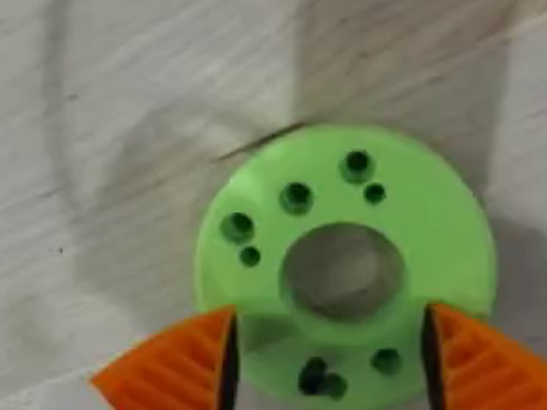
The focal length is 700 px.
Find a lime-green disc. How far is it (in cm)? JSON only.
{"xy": [337, 173], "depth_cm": 18.9}
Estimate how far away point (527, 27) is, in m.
0.191
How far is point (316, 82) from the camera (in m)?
0.200
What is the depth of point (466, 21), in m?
0.191
